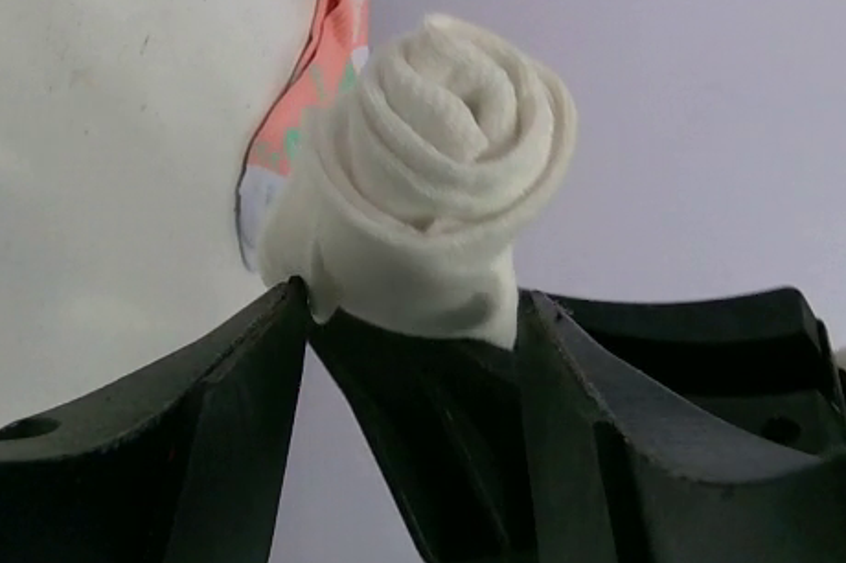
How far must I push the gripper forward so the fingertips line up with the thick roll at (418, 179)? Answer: About 0.5 centimetres.
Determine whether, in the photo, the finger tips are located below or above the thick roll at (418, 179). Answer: Below.
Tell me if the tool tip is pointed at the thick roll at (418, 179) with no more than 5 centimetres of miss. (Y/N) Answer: Y.
